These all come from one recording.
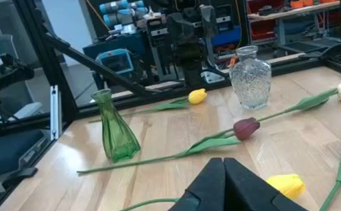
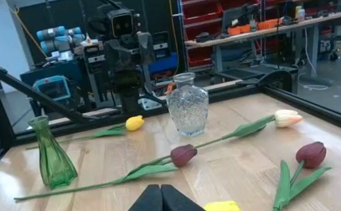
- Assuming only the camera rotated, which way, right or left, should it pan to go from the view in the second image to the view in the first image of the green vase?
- left
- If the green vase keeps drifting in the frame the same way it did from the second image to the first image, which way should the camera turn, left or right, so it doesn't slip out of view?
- right
